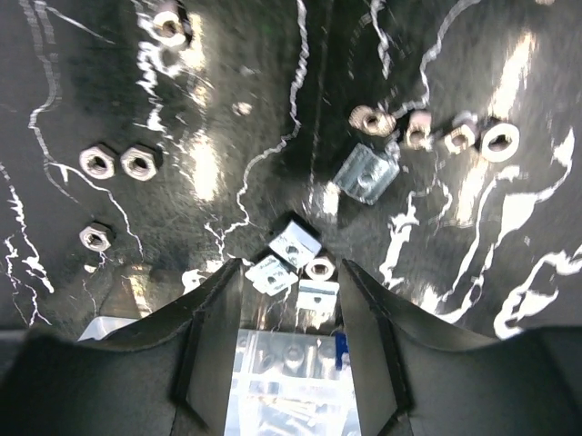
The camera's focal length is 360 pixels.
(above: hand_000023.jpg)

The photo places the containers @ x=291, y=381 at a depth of 17.5 cm.
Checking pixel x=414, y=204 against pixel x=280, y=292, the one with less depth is pixel x=414, y=204.
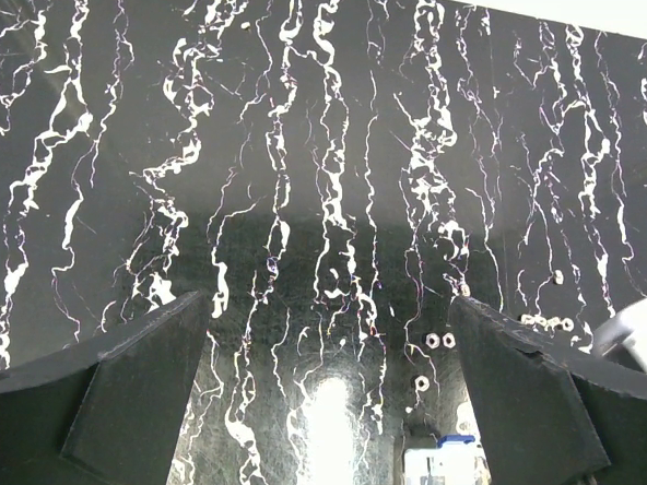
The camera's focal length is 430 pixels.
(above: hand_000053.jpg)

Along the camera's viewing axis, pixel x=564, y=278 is 46.9 cm out.
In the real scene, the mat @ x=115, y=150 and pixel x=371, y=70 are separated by 29.3 cm, point to point.
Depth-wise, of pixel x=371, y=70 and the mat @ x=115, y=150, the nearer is the mat @ x=115, y=150.
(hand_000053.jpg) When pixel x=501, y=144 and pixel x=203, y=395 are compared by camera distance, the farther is pixel x=501, y=144.
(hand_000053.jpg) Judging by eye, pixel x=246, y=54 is 47.9 cm from the camera.
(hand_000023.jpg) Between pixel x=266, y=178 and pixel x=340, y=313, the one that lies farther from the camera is pixel x=340, y=313.
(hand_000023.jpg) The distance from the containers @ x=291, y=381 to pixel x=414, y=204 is 10.4 cm.
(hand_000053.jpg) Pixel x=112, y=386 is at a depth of 9.0 cm.
